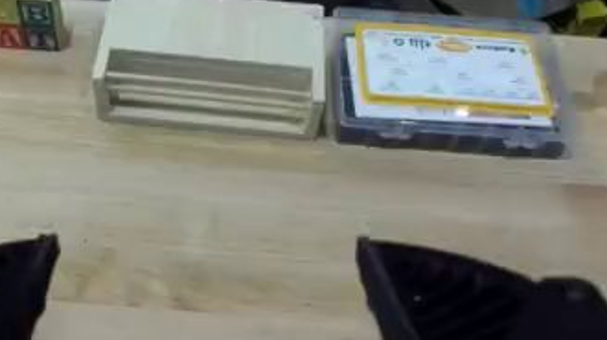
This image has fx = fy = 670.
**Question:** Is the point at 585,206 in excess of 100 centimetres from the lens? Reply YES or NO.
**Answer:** NO

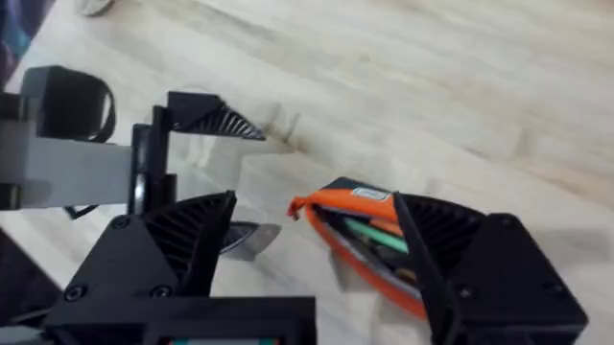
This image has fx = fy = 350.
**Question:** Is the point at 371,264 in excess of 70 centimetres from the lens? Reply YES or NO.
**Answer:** NO

